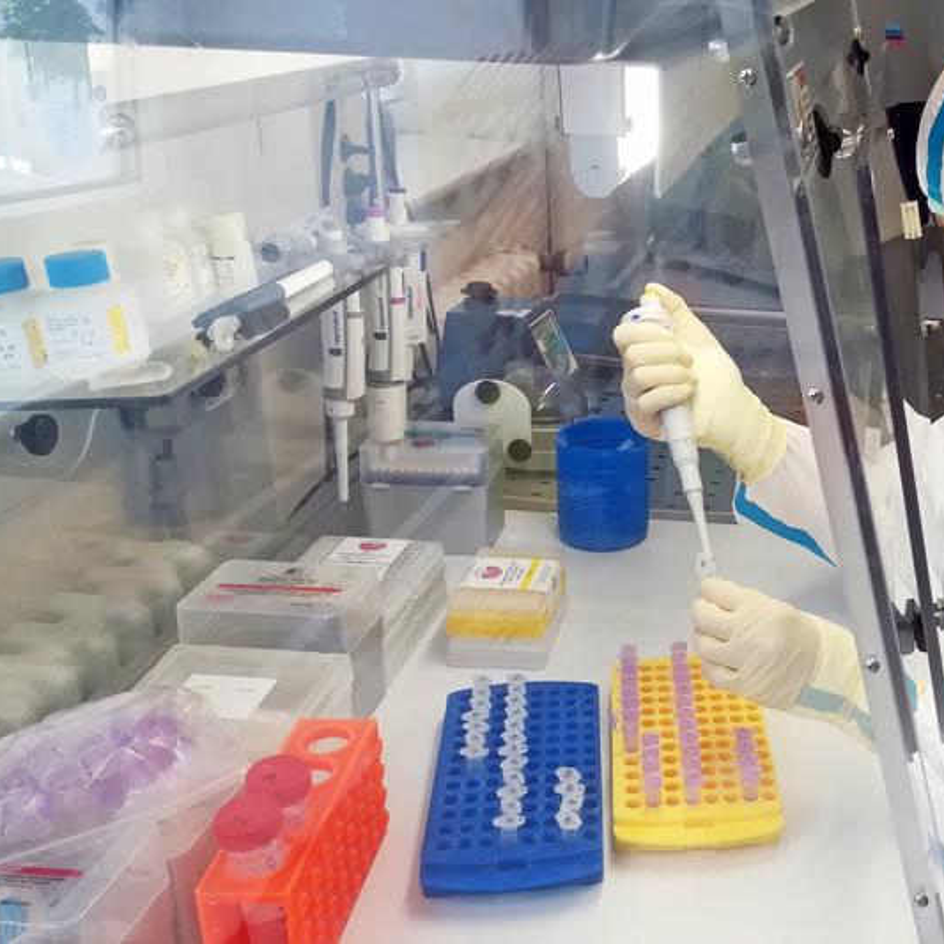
the blue plastic container end-to-end length (centimetres): 12
the clear plastic box at (293, 615) actual length (centimetres): 14
the blue plastic container span across (centimetres): 8
the blue plastic container at (601, 484) to the clear plastic box at (293, 615) dist (centimetres): 36
